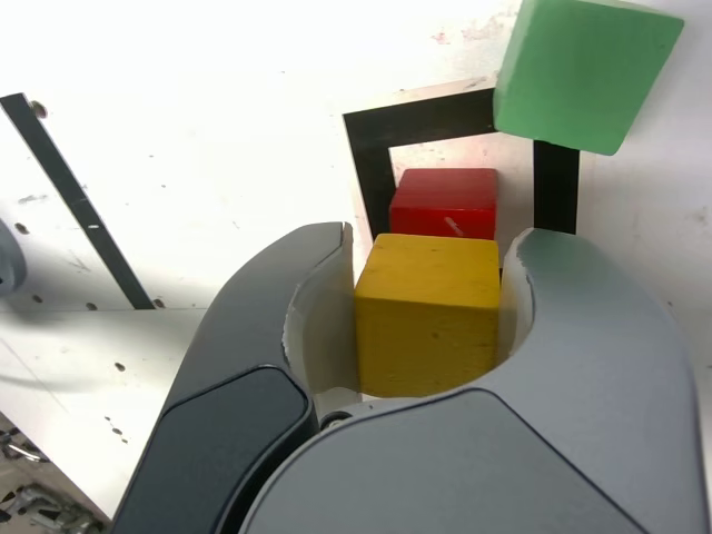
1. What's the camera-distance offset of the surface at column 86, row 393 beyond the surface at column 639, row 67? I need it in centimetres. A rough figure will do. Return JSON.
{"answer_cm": 28}
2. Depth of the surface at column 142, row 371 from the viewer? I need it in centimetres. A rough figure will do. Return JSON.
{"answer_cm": 36}
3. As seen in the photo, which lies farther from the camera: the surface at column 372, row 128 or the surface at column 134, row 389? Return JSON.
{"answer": "surface at column 134, row 389"}
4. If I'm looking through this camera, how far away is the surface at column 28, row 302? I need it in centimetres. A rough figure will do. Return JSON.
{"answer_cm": 34}
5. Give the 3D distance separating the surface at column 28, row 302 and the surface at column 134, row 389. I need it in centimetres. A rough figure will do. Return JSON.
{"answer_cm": 11}
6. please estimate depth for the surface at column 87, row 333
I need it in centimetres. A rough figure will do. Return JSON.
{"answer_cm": 35}
